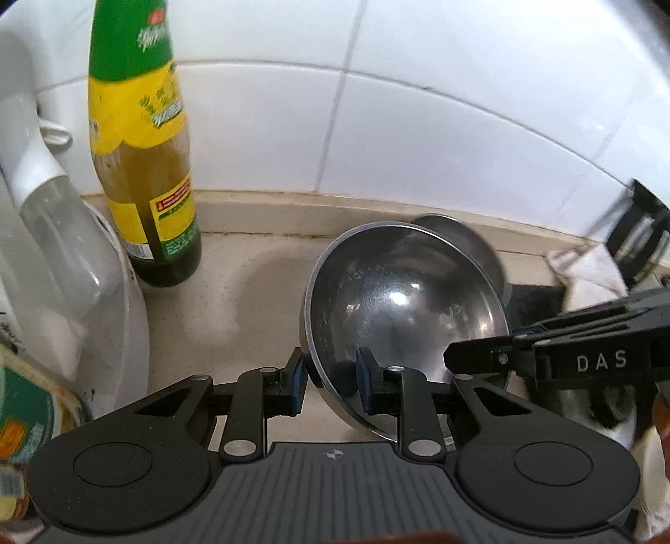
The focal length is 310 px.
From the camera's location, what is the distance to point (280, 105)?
0.702ft

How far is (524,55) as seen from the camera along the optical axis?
17.6cm

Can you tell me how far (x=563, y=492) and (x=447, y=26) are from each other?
0.880 ft

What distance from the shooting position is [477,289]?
0.172 m

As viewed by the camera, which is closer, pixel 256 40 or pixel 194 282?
pixel 256 40

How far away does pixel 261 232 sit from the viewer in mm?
306

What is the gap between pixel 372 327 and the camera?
0.174 metres

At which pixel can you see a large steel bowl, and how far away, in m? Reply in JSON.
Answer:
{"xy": [401, 301], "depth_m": 0.184}

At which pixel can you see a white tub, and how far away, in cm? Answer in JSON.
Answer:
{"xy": [122, 317], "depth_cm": 17.6}

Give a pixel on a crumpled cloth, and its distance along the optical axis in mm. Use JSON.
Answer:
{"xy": [586, 272], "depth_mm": 351}

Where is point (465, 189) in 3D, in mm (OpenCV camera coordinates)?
(142, -102, 309)

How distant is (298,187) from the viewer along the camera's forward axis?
0.286 metres

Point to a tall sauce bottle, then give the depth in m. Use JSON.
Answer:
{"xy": [142, 167], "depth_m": 0.150}

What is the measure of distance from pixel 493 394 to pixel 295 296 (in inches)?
8.35

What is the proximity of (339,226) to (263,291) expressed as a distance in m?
0.104

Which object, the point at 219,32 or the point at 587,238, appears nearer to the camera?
the point at 219,32

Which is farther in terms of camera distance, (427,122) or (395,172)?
(395,172)

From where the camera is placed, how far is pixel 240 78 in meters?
0.189

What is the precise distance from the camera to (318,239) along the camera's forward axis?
1.052 feet

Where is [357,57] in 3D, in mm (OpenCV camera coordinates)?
(17, -167, 187)

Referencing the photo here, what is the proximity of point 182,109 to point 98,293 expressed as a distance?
0.448 feet
